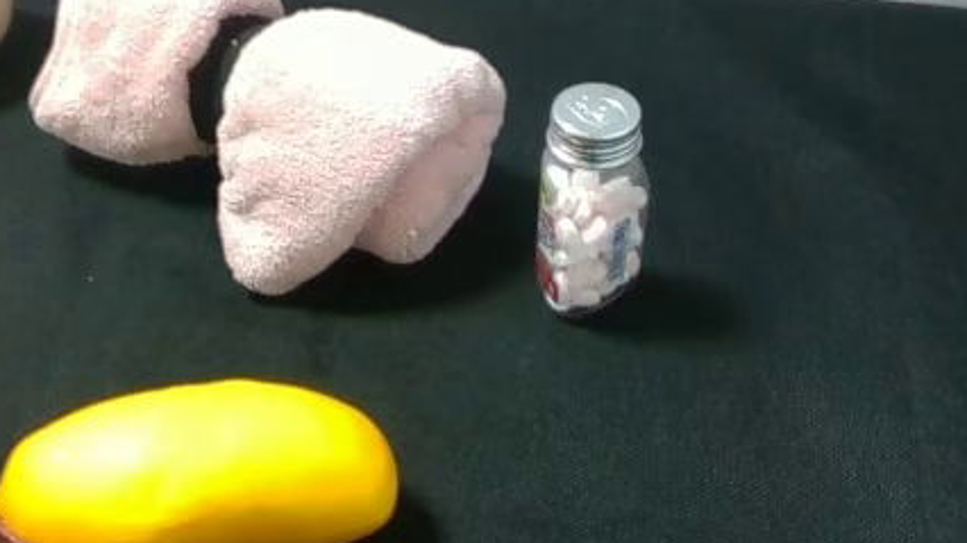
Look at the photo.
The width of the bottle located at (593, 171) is 4 centimeters.
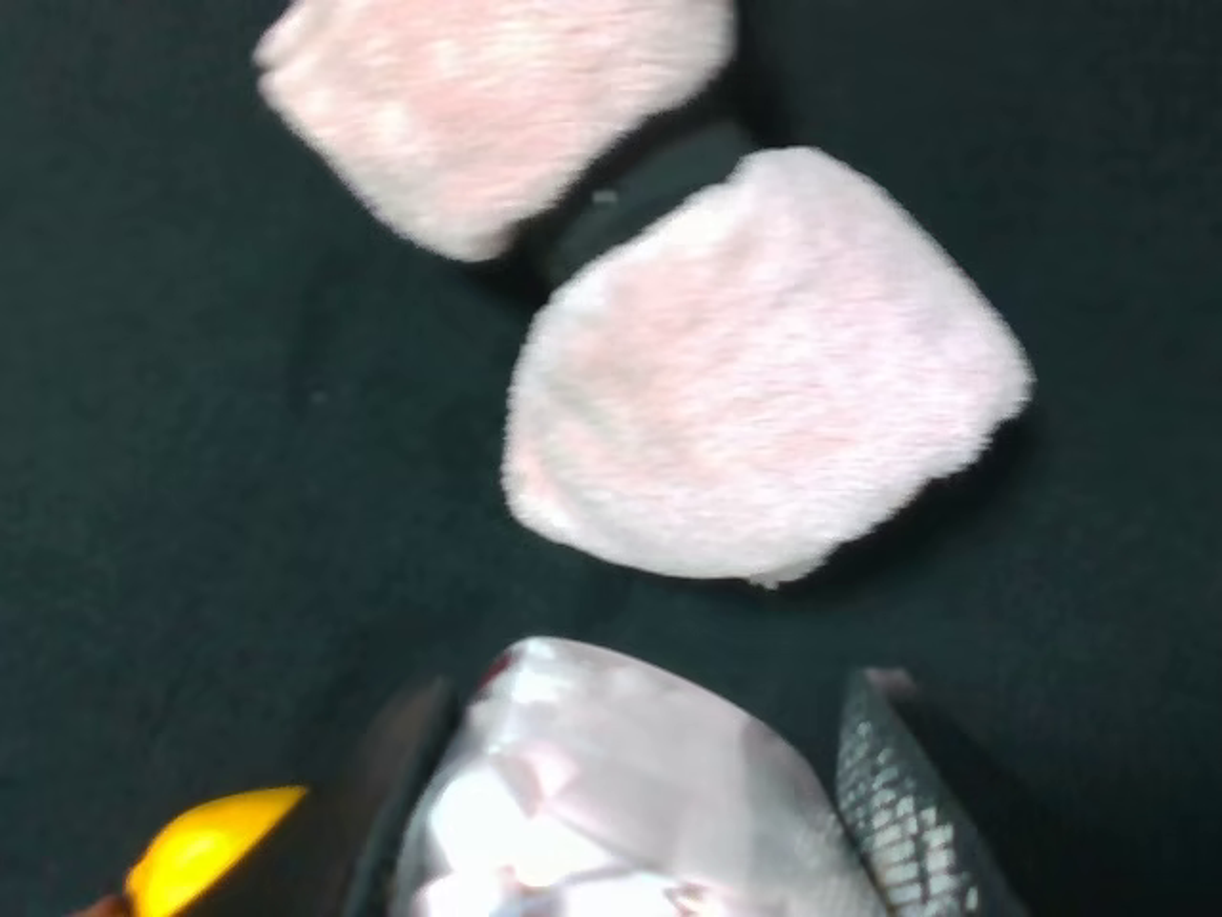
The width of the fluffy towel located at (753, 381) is 8 centimeters.
